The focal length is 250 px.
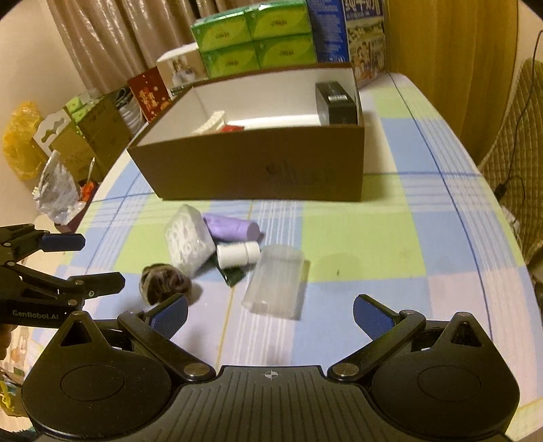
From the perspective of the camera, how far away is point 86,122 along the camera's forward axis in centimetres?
90.8

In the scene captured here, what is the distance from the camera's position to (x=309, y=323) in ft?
0.795

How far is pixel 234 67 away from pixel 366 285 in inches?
22.05

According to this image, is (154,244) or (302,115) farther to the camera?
(302,115)

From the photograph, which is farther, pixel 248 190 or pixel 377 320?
pixel 248 190

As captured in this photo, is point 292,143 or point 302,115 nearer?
point 292,143

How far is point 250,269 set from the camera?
0.988 ft

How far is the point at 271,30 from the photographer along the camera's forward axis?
1.394 feet

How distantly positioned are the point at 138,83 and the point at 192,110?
0.249m

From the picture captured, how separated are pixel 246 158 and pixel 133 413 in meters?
0.301

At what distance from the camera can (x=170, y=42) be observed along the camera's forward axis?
44.54 inches

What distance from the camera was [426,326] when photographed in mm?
76

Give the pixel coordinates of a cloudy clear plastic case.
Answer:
[276, 281]

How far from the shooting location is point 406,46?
1.624 feet

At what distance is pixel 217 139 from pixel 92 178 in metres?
1.146

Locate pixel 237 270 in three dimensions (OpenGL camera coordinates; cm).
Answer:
(-3.8, -4.1, -29.6)

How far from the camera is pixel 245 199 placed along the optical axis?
1.240ft

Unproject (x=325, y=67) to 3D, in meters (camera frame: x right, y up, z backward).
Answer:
(0.103, 0.309, -0.385)
